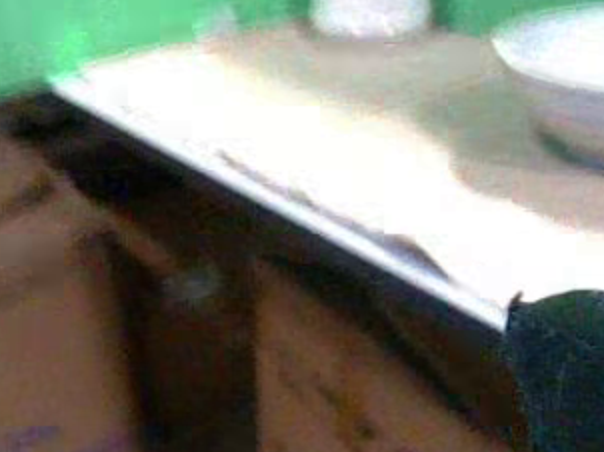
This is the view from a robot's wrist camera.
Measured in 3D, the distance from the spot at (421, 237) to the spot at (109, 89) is 33.1 cm.
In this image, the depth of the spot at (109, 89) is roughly 62.4 cm.
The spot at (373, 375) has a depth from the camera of 62.8 cm.
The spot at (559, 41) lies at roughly 50.6 cm from the camera.
